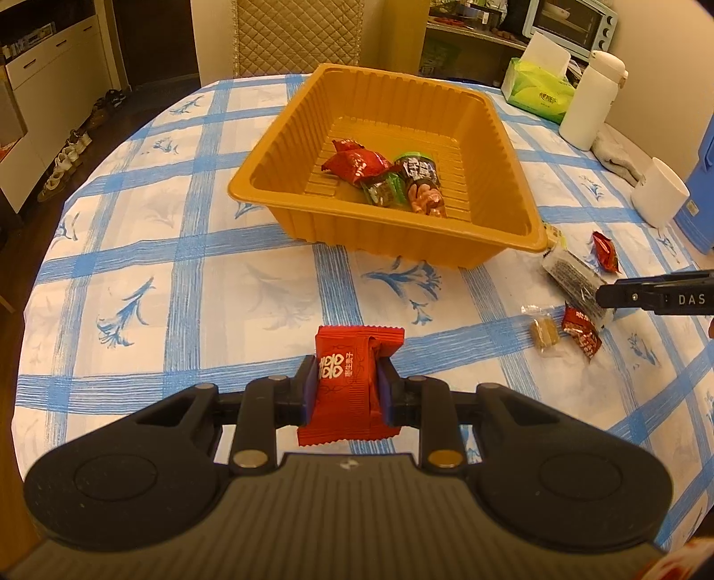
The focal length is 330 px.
- range the surface at (505, 428) to the grey cloth at (617, 154) (inches): 23.7
- the red snack packet at (350, 393) distance from lens (inches): 5.2
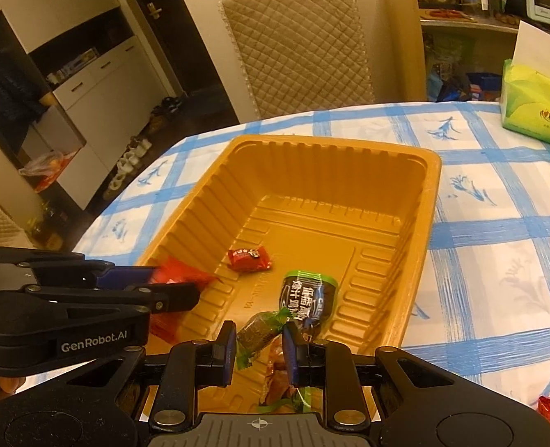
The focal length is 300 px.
- range the surface at (320, 43) to the dark door at (174, 33) (inches): 90.1
- the dark door at (174, 33) distance from lens (inches): 95.7
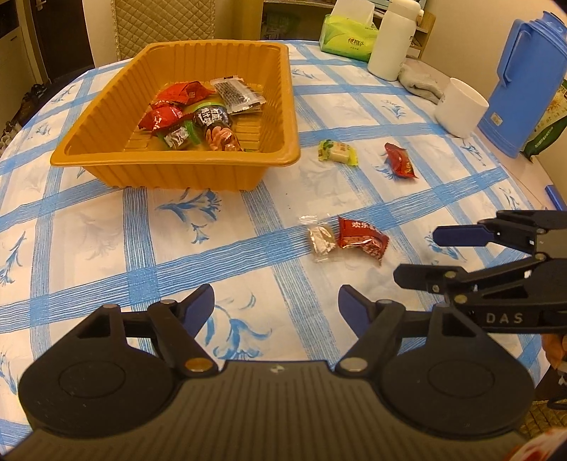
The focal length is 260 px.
- range the green tissue pack at (349, 39) to the grey cloth at (421, 85) (inches): 7.2
- the red candy at (400, 161) distance from lens (inches): 10.9
